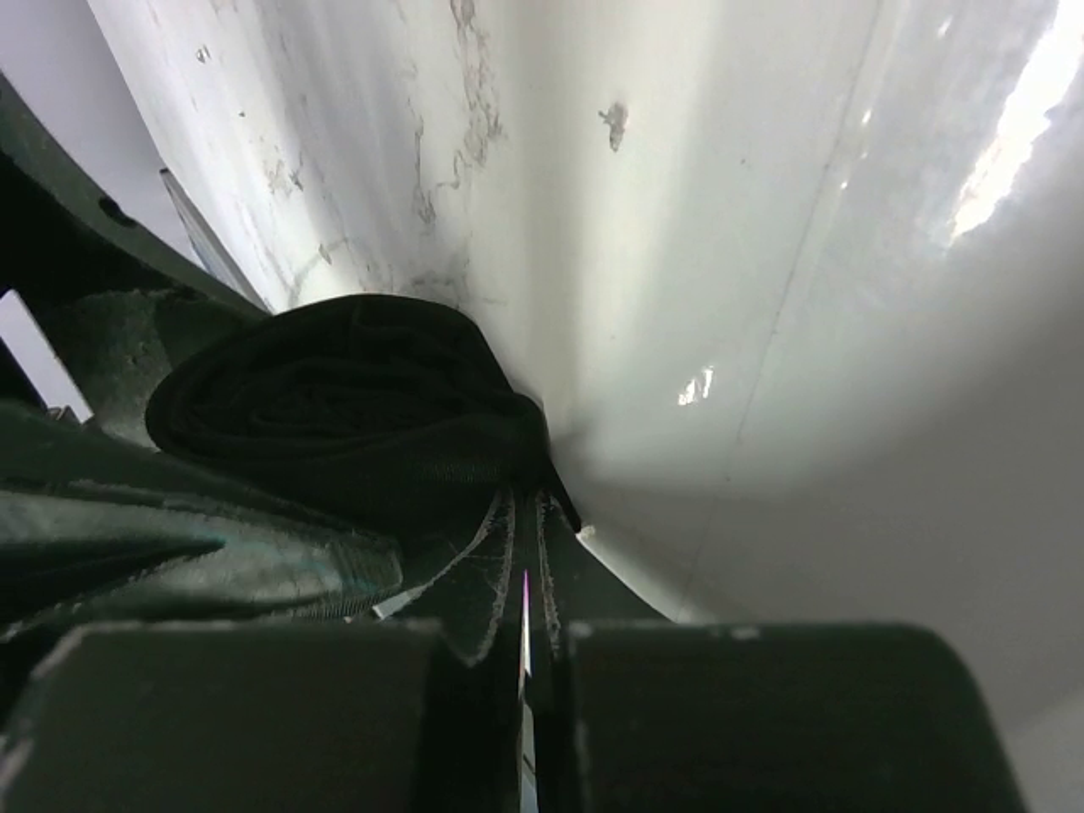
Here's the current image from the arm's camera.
<question>Estimate the distance from the camera to the thing located at (x=339, y=407). Report lengths in m. Format: JSON</question>
<answer>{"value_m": 0.140}</answer>
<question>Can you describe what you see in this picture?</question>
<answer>A rolled or folded piece of very dark cloth and some greenish fabric with frayed edges lie against a shiny, scuffed whitish surface, with two dark gripper fingers in the foreground.</answer>
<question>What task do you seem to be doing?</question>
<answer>I seem to be handling a piece of dark cloth, though the exact goal isn't clear.</answer>
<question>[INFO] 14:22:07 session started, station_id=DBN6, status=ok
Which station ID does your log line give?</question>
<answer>The station ID in the log line is DBN6.</answer>
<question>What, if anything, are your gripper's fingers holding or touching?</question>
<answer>My gripper seems to be holding or touching dark, frayed-edged fabric.</answer>
